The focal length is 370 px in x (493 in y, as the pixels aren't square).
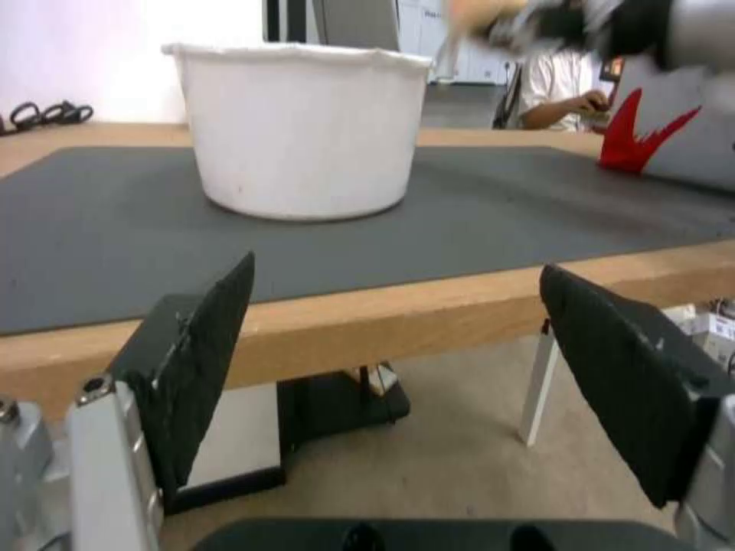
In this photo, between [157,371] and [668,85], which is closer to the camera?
[157,371]

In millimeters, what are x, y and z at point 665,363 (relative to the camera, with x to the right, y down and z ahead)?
(64, 14, 79)

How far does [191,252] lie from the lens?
0.792 ft

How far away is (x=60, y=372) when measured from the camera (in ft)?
0.543

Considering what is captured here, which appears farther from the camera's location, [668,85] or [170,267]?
[668,85]

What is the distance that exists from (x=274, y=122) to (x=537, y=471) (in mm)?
1215

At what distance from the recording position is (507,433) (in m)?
1.281

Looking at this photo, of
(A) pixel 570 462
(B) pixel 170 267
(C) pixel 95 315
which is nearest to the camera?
(C) pixel 95 315

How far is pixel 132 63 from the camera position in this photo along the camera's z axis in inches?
26.33

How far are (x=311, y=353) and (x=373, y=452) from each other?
1060 mm

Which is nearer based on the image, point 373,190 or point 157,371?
point 157,371

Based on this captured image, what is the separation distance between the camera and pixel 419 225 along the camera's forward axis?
30.7cm

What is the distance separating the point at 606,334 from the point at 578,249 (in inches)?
8.59

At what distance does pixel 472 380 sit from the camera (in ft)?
4.913

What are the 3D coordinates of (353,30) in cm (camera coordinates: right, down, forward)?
(-6.7, -91.7, 182.0)

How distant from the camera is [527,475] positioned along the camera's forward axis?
1153 mm

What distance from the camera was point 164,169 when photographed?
1.321 feet

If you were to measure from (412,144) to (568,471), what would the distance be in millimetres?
1170

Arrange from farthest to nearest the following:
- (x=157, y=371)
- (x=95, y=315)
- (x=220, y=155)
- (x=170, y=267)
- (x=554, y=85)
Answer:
(x=554, y=85), (x=220, y=155), (x=170, y=267), (x=95, y=315), (x=157, y=371)

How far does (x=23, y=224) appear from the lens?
0.853ft

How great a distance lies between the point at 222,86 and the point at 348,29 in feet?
5.846

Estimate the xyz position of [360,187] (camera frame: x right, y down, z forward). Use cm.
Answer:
(-0.5, -5.4, 29.5)

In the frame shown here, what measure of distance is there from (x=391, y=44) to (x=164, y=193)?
5.303 ft
